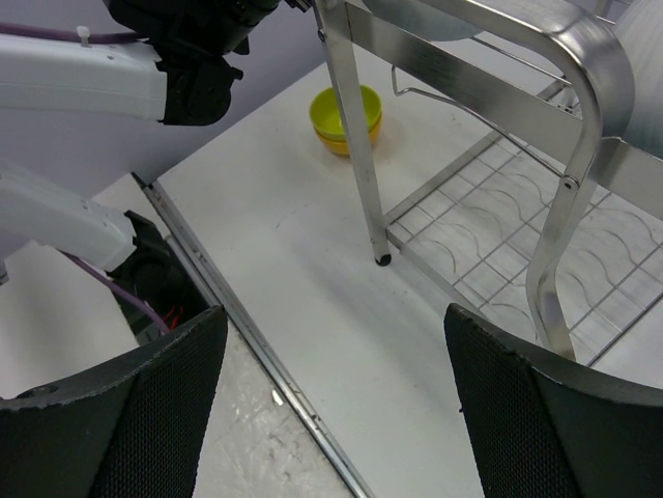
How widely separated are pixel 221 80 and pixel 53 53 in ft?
0.43

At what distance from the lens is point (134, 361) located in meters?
0.09

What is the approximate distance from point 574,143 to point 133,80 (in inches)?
13.69

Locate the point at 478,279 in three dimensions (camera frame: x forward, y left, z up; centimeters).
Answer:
(48.9, -16.6, -2.9)

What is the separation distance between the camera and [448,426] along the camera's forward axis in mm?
461

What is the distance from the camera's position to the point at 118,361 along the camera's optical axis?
9.3 centimetres

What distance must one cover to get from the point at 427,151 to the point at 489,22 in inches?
19.91

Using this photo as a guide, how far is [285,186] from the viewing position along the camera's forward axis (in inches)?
26.90

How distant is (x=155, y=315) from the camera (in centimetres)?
57.2

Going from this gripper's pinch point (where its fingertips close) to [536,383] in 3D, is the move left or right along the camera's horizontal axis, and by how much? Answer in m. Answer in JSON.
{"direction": "right", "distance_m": 0.041}

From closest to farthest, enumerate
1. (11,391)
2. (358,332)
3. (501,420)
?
1. (501,420)
2. (358,332)
3. (11,391)

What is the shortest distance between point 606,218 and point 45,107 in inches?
23.56

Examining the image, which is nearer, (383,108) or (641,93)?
(641,93)

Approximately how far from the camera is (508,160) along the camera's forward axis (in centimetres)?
56.0

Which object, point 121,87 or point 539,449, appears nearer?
point 539,449

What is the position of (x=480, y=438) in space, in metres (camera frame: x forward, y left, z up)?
(0.114, -0.039, -0.051)

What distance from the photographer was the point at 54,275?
2.250ft

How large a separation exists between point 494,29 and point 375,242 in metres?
0.37

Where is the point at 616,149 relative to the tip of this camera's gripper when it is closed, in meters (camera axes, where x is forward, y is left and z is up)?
(0.023, -0.120, 0.063)

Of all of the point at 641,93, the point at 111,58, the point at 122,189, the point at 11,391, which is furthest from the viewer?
the point at 122,189

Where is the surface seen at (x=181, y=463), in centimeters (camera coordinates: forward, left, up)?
(10.6, 4.1, -5.4)

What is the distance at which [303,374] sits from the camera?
52.5 centimetres

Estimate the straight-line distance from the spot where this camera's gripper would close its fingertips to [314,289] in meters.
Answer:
0.43

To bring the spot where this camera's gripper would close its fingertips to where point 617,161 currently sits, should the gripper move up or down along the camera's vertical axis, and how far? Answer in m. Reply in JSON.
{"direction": "up", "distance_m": 0.059}

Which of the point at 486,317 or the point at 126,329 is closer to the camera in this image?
the point at 486,317

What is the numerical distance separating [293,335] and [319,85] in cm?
49.8

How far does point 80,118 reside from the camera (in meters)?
0.66
